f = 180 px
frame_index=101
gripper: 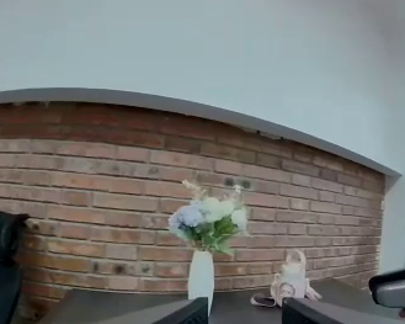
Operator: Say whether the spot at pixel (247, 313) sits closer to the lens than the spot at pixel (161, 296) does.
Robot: Yes.
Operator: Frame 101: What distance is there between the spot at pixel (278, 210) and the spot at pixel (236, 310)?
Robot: About 447 mm.
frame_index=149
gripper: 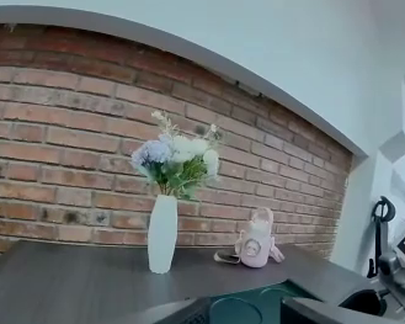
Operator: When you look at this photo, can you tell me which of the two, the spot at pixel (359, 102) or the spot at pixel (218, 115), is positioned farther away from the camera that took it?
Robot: The spot at pixel (359, 102).
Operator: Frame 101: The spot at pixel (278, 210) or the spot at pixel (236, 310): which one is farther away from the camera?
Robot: The spot at pixel (278, 210).
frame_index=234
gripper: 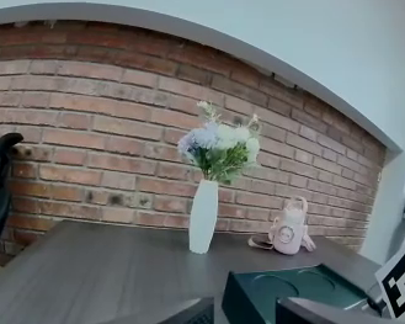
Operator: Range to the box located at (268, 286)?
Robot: About 245 mm.
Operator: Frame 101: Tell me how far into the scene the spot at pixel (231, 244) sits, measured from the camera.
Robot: About 662 mm.
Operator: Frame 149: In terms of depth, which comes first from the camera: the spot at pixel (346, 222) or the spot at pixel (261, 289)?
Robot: The spot at pixel (261, 289).
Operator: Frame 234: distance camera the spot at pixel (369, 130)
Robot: About 803 mm.
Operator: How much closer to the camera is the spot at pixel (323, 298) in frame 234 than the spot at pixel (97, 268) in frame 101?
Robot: 362 mm.
